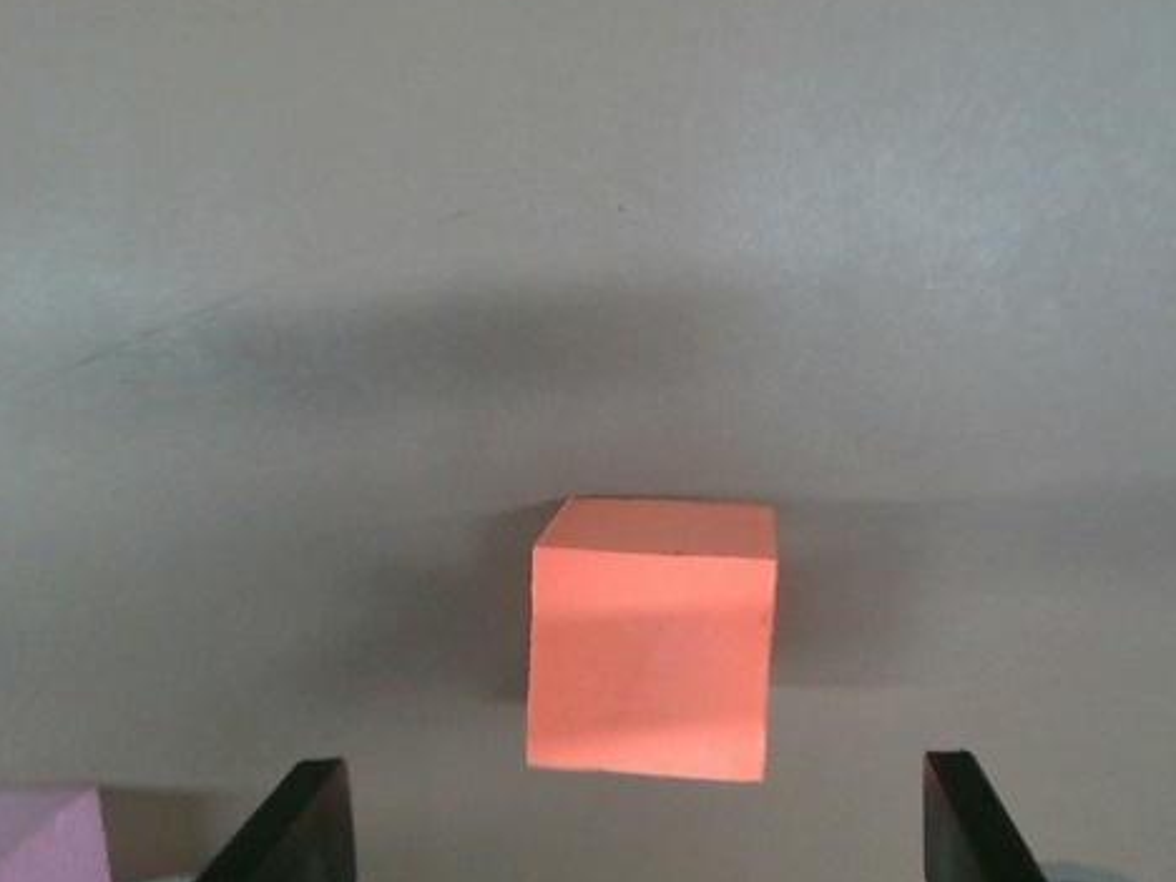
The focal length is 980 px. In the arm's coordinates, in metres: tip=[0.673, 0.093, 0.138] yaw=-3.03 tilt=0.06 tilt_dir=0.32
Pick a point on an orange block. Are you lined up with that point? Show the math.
Orange block: at (652, 591)
Where the gripper would land: (678, 606)
Gap right in the picture ≈ -0.007 m
Gap up in the picture ≈ 0.004 m
Picture right, in the arm's axes = (cos(yaw), sin(yaw)) = (cos(-3.03), sin(-3.03)) = (-0.994, -0.111)
Picture up, in the arm's axes = (-sin(yaw), cos(yaw)) = (0.111, -0.994)
Move = gap right × picture right + gap up × picture up = -0.007 × (-0.994, -0.111) + 0.004 × (0.111, -0.994) = (0.007, -0.003) m
New position = tip + move = (0.673, 0.093) + (0.007, -0.003) = (0.680, 0.090) m
Length of the move = √(0.007² + (-0.003)²) = 0.008 m
Lined up (within 0.02 m)? 0.008 < 0.02, so yes
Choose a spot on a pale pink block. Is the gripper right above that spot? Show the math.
Pale pink block: at (3, 873)
Where the gripper would land: (678, 606)
Gap right in the picture ≈ -0.201 m
Gap up in the picture ≈ -0.087 m
Picture right, in the arm's axes = (cos(yaw), sin(yaw)) = (cos(-3.03), sin(-3.03)) = (-0.994, -0.111)
Picture up, in the arm's axes = (-sin(yaw), cos(yaw)) = (0.111, -0.994)
Move = gap right × picture right + gap up × picture up = -0.201 × (-0.994, -0.111) + (-0.087) × (0.111, -0.994) = (0.190, 0.109) m
New position = tip + move = (0.673, 0.093) + (0.190, 0.109) = (0.863, 0.202) m
Length of the move = √(0.190² + 0.109²) = 0.219 m
Lined up (within 0.02 m)? 0.219 ≥ 0.02, so no
